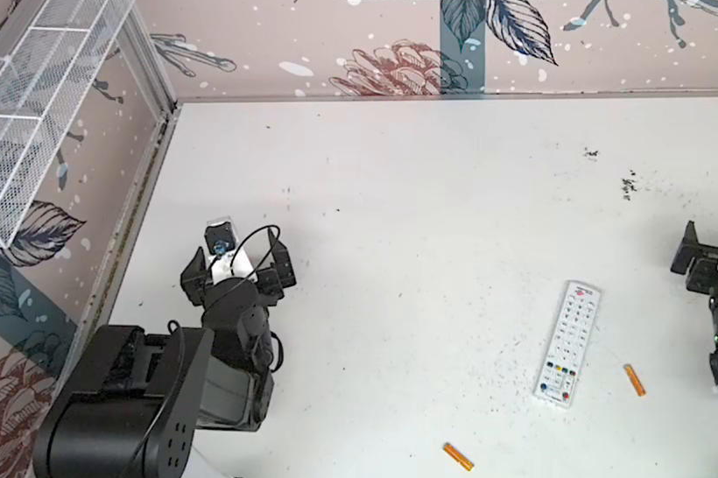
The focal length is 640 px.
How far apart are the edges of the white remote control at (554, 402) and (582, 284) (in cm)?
17.7
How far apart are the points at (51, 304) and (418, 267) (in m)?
0.55
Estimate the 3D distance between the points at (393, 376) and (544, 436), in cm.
21.9
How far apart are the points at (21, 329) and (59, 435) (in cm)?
52.9
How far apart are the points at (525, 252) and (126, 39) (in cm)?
81.2
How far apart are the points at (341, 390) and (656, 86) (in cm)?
84.2
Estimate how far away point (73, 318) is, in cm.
99.6
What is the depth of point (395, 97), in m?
1.29
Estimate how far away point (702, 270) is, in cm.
84.1
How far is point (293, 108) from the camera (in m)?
1.26
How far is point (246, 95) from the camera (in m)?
1.28
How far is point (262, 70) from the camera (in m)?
1.25
